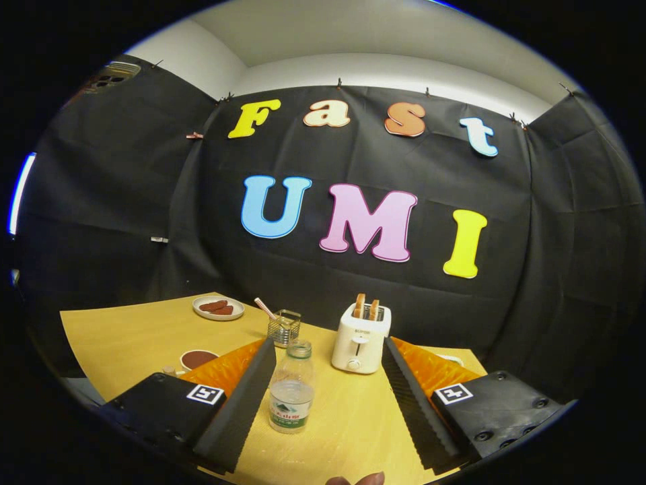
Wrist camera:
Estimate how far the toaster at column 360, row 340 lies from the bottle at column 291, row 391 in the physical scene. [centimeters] 26.0 cm or so.
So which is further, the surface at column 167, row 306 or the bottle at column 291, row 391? The surface at column 167, row 306.
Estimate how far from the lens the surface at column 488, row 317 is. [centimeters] Maybe 68.9 cm.
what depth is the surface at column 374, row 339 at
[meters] About 0.446 m from the camera.
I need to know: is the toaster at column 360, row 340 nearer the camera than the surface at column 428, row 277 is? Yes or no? yes
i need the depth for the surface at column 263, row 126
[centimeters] Roughly 101.3 cm.
